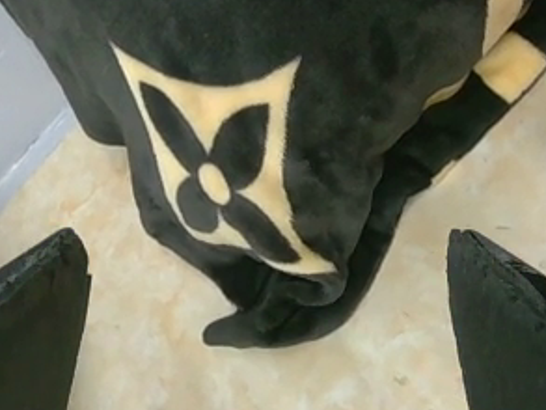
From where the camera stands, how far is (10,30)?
57.4cm

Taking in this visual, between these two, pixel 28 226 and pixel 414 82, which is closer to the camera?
pixel 414 82

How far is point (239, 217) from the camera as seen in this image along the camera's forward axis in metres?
0.394

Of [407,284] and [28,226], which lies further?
[28,226]

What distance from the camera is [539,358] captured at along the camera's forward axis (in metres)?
0.099

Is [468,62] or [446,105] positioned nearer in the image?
[468,62]

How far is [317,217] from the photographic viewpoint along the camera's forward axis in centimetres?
40.9

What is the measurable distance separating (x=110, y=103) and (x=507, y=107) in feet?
0.771

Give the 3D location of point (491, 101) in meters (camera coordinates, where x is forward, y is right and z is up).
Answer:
(0.433, 0.130, 0.062)

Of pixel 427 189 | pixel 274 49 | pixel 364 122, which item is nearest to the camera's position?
pixel 274 49

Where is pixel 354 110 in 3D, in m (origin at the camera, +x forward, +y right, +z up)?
(0.373, 0.042, 0.049)

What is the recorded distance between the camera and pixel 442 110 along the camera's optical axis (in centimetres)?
44.3

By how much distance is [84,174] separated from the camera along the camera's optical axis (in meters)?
0.621

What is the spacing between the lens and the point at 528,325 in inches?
4.04

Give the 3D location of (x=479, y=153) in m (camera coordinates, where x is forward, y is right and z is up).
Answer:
(0.441, 0.125, 0.031)

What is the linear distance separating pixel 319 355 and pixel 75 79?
0.229 meters

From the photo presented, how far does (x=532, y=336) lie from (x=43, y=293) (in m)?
0.076

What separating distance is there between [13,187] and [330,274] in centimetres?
36.6

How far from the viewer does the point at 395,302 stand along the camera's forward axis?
0.445 m

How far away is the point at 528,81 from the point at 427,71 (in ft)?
0.270

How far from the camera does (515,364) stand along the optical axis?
0.109 meters

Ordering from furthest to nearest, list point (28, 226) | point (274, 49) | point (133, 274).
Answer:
1. point (28, 226)
2. point (133, 274)
3. point (274, 49)

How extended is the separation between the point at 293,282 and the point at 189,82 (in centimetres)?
14.0
